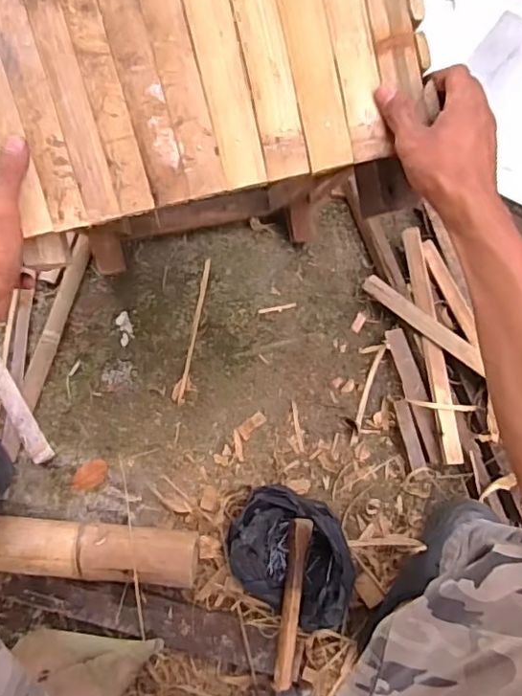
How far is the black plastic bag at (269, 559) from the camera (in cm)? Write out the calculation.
Opposite edges: (301, 495), (301, 630)
Real size ≈ 18.8 cm
Size in pixels = 630 - 495 = 135 px
Focal length ≈ 550 px
Depth = focal length * real size / size in pixels = 550 * 18.8 / 135 = 76.6 cm
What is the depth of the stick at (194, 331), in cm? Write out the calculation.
Opposite edges: (211, 262), (177, 404)
Real size ≈ 23.9 cm
Size in pixels = sqrt((211 - 177)^2 + (404 - 262)^2) = 146 px
Depth = focal length * real size / size in pixels = 550 * 23.9 / 146 = 90.0 cm
